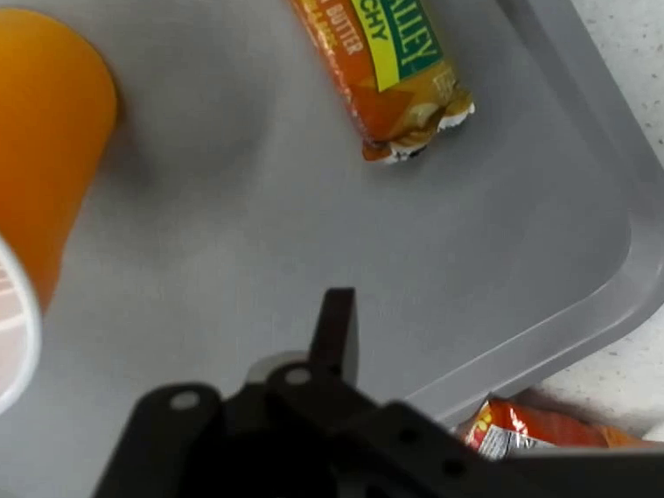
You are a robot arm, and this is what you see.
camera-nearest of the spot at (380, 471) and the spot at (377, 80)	spot at (380, 471)
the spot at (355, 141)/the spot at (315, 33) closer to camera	spot at (315, 33)
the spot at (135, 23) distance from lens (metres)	0.229
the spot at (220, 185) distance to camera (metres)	0.266
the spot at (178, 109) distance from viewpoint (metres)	0.247
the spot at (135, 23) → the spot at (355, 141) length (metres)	0.088
